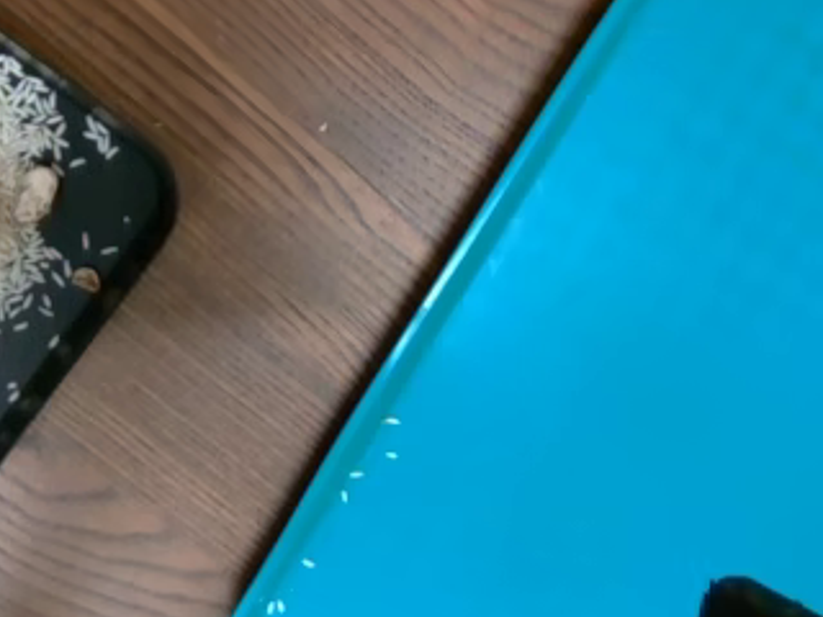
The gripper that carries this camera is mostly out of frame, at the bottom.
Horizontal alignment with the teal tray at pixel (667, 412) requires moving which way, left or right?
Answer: Right
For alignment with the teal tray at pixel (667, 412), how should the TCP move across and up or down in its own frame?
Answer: Right 15.5 cm and down 12.1 cm
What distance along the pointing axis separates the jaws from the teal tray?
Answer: About 22.8 cm
